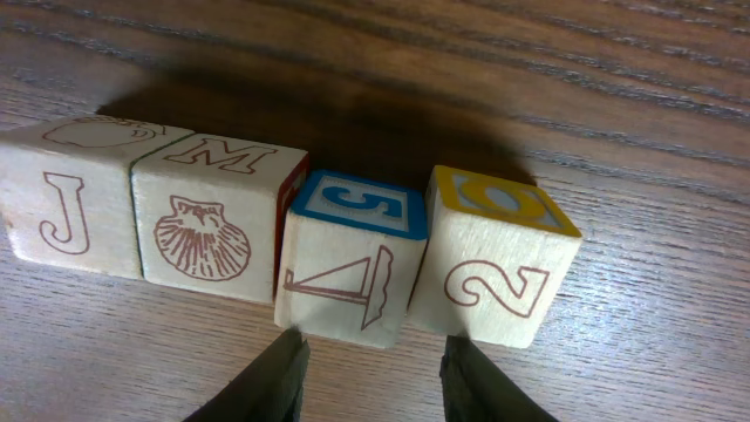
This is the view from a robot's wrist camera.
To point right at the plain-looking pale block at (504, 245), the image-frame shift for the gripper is up.
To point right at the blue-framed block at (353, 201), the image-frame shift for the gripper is up.
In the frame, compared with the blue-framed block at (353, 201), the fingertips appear lower.
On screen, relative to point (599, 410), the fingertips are higher.
